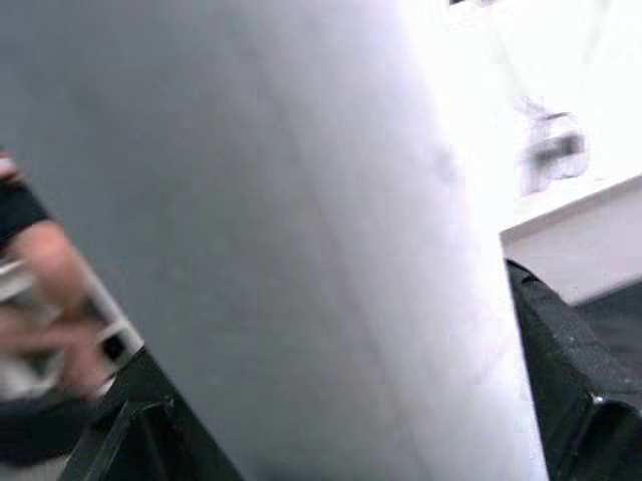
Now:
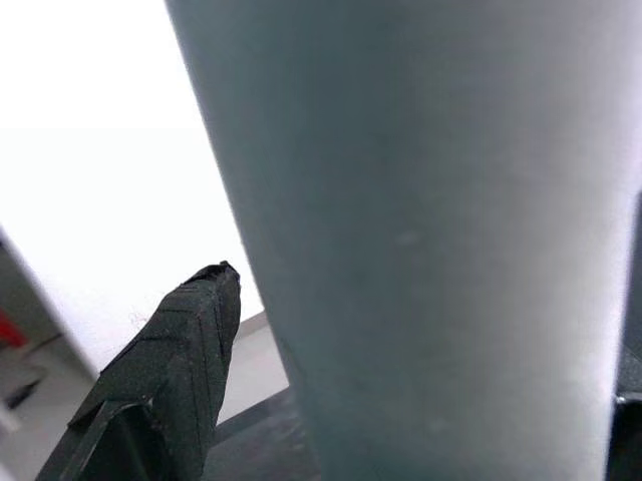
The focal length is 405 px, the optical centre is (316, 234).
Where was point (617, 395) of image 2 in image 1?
on the gripper
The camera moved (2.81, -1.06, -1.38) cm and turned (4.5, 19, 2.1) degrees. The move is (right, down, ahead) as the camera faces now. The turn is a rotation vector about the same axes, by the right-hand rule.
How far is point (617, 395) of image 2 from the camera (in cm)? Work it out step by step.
Same point in image 1: it moves with the camera, so can't triangulate
Depth by eye ≈ 6.1 cm
